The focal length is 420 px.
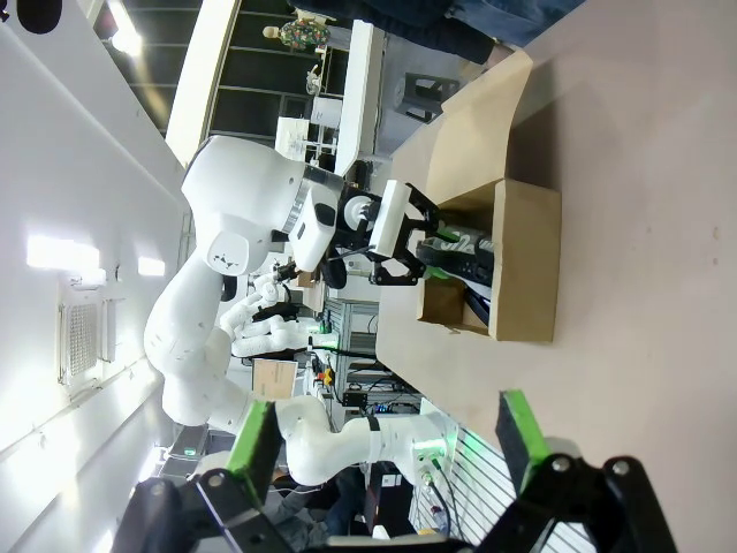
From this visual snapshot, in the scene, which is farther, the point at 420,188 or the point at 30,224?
the point at 30,224

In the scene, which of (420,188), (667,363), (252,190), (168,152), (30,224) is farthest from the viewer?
(168,152)

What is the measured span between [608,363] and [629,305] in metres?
0.062

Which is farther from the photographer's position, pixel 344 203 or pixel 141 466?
pixel 141 466

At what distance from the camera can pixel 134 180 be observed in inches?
135.06

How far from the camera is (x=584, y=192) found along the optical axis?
1.372ft

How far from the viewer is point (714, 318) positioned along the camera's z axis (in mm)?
248

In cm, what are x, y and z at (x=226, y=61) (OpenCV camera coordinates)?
(-244.5, -383.6, 611.7)

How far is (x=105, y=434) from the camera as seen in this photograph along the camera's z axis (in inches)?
113.06

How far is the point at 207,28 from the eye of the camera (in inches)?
227.18

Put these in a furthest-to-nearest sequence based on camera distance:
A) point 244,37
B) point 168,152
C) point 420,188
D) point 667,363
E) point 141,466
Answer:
1. point 244,37
2. point 168,152
3. point 141,466
4. point 420,188
5. point 667,363

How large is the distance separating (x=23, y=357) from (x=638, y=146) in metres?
2.714

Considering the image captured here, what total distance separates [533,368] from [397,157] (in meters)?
0.815

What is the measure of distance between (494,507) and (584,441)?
1.469 feet

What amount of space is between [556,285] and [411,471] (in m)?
0.681

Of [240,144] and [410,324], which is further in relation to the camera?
[410,324]

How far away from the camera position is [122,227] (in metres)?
3.309

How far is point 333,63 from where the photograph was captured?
6.326 meters

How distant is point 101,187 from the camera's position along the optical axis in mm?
2722

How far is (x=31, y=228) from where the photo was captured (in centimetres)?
180.5

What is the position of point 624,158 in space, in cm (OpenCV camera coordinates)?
(26.1, -13.0, 35.4)

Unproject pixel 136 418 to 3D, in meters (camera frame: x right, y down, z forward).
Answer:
(-2.458, 1.408, 3.761)

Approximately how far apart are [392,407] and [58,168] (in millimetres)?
2591
